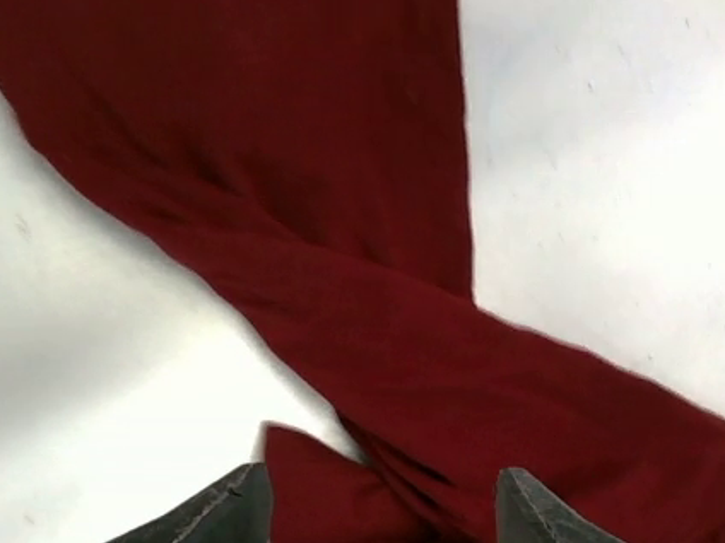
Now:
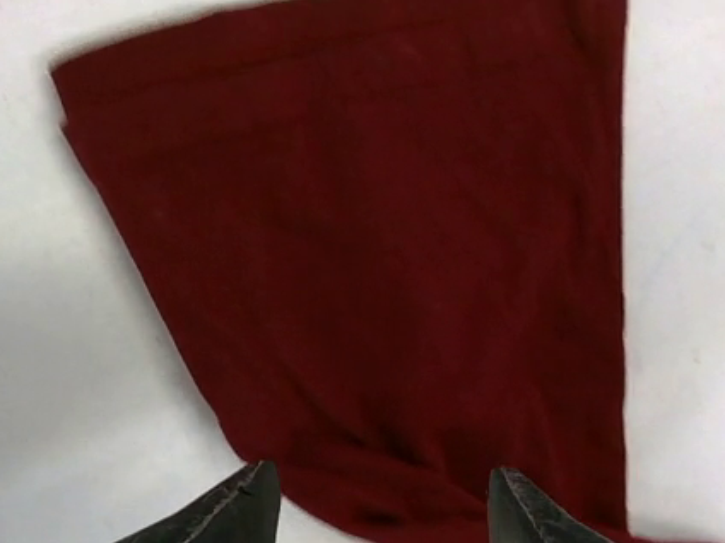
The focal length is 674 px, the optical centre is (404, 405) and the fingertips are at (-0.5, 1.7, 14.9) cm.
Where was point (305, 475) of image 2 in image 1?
[104, 179]
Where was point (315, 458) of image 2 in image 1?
[118, 168]
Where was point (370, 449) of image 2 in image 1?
[176, 169]
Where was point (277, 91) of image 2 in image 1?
out of view
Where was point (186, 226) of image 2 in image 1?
out of view
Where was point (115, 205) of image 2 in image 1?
out of view
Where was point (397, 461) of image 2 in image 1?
[205, 183]
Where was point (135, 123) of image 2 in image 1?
out of view
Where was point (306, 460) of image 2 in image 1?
[108, 168]
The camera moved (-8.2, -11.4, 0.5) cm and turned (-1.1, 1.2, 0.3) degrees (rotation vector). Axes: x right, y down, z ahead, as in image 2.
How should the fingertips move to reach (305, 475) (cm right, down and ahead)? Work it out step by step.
Same point in image 1: (104, 179)
Lens distortion: small
Without the rotation = (104, 179) rotated by (1.1, -1.2, -0.3) degrees = (84, 164)
Disparity in y = 164 - 475 = -311 px
Pixels from centre = 164 - 405 = -241 px
Depth = (focal length · move down - pixels from centre · move ahead) / disparity = (674 · (-11.4) - (-241) · 0.5) / (-311) = (-7683.6 - (-120.5)) / (-311) = -7563.1 / (-311) = 24.3 cm
Right of the camera = (x - centre x) · depth / focal length = (305 - 404) · 24.3 / 674 = -3.6 cm
Down from the camera = (y - centre y) · depth / focal length = (475 - 405) · 24.3 / 674 = 2.5 cm
Offset = (right, down, depth) - fingertips = (-3.6, 2.5, 24.3) - (-0.5, 1.7, 14.9) = (-3.1, 0.8, 9.4) cm
Would the fingertips close on that exact spot? no
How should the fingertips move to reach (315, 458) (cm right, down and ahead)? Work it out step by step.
Same point in image 1: (118, 168)
Lens distortion: small
Without the rotation = (118, 168) rotated by (1.1, -1.2, -0.3) degrees = (98, 153)
Disparity in y = 153 - 458 = -305 px
Pixels from centre = 153 - 405 = -252 px
Depth = (focal length · move down - pixels from centre · move ahead) / disparity = (674 · (-11.4) - (-252) · 0.5) / (-305) = (-7683.6 - (-126)) / (-305) = -7557.6 / (-305) = 24.8 cm
Right of the camera = (x - centre x) · depth / focal length = (315 - 404) · 24.8 / 674 = -3.3 cm
Down from the camera = (y - centre y) · depth / focal length = (458 - 405) · 24.8 / 674 = 2.0 cm
Offset = (right, down, depth) - fingertips = (-3.3, 2.0, 24.8) - (-0.5, 1.7, 14.9) = (-2.8, 0.3, 9.9) cm
Would the fingertips close on that exact spot? no
